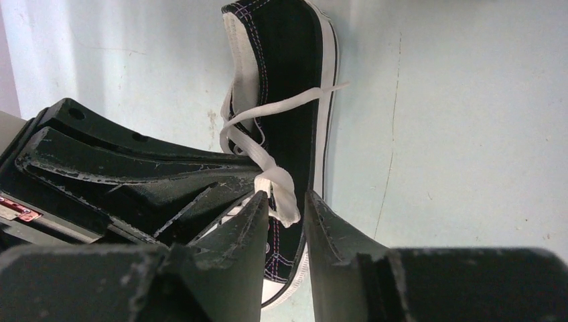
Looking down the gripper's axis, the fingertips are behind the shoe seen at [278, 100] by 0.07 m.
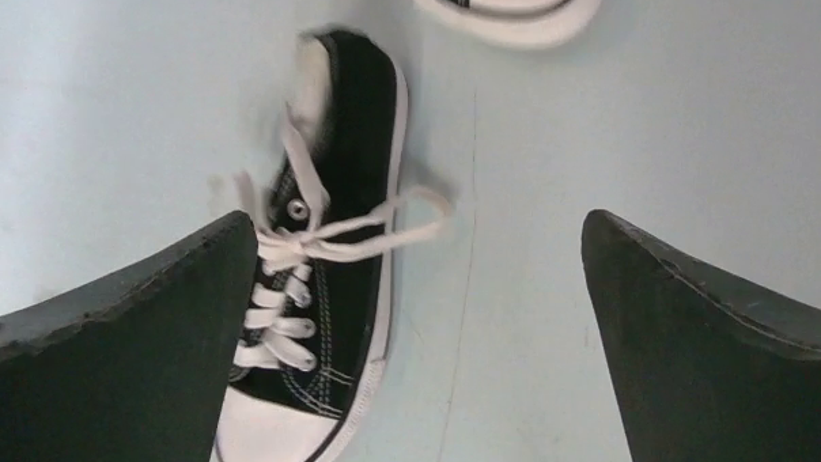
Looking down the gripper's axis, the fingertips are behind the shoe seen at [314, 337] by 0.04 m.
